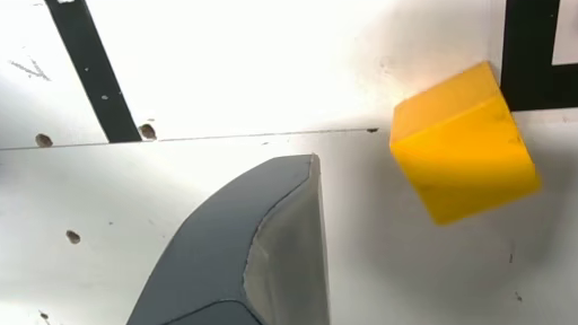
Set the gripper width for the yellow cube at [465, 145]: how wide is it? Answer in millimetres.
39
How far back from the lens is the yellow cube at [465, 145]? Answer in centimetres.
14.7
